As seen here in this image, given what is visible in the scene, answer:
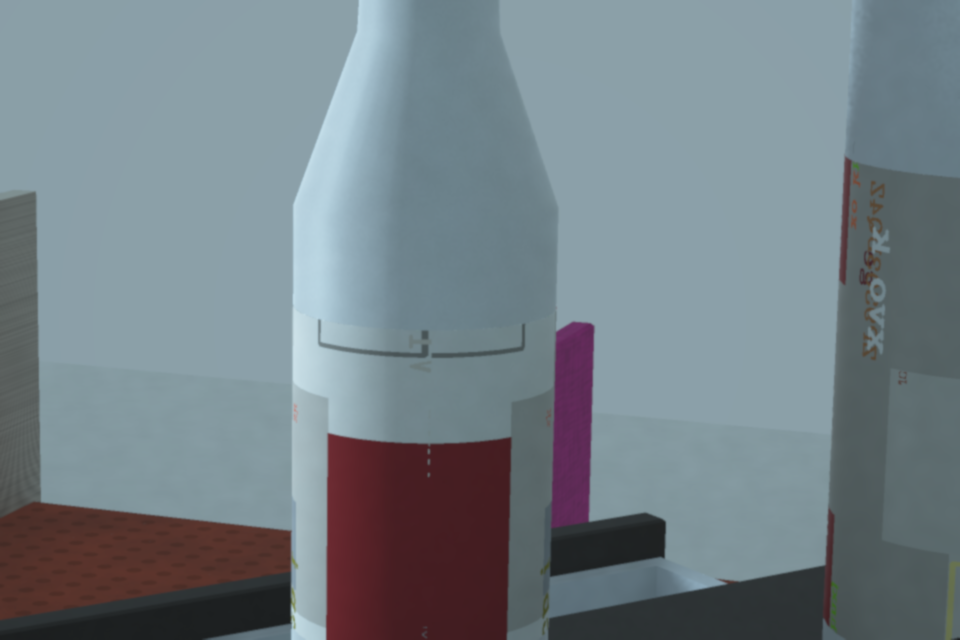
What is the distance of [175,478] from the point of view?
4911 millimetres

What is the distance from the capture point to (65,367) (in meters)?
5.93

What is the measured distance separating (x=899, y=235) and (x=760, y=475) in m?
4.52

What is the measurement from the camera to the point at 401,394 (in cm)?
53.2

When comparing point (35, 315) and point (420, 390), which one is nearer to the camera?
point (420, 390)

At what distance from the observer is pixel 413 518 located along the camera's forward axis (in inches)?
21.15

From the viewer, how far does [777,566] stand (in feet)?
14.37

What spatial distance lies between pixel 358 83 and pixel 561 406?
7.605ft

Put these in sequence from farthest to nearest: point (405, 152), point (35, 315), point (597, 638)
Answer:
point (35, 315)
point (597, 638)
point (405, 152)

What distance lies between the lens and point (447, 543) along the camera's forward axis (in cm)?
53.9

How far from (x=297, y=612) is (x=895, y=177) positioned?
6.58 inches

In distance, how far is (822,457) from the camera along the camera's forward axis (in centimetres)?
518.4

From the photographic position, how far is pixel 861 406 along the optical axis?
0.55 metres

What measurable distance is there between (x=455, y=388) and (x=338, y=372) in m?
0.03

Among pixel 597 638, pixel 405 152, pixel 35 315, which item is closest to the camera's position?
pixel 405 152

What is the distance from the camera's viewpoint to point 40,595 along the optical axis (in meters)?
1.76

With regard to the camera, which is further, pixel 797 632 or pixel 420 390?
pixel 797 632

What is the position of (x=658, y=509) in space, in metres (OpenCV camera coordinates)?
(0.346, 0.367, 4.747)

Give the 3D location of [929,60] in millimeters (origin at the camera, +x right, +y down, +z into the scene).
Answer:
(97, -56, 526)

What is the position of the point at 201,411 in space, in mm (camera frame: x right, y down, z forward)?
(-626, 206, 5498)

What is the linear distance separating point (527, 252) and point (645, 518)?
36.7 cm

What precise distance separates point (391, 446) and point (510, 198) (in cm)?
6.0

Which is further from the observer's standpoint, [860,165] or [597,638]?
[597,638]
